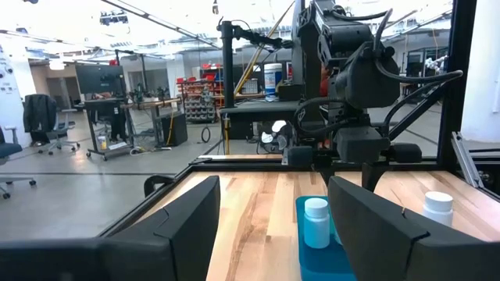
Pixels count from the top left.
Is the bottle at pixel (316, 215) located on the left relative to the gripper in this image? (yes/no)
no
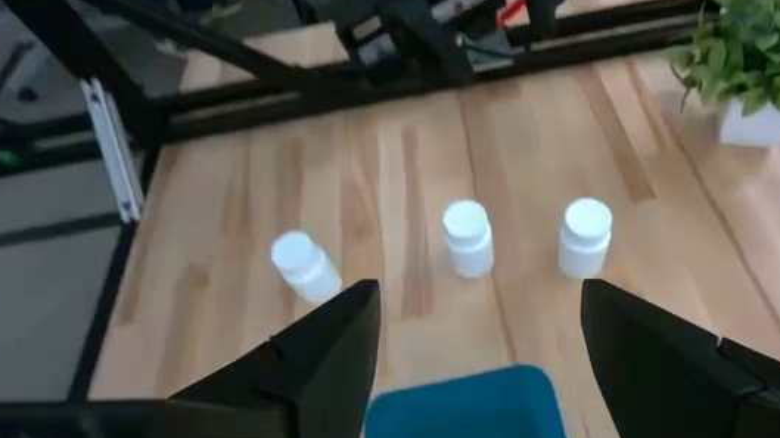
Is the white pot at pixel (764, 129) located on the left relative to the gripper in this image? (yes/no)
no
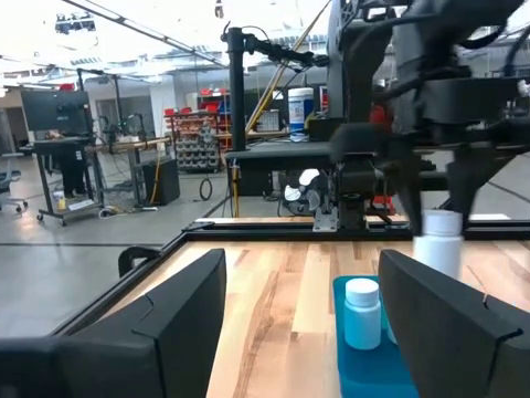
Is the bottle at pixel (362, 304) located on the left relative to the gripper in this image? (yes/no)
no
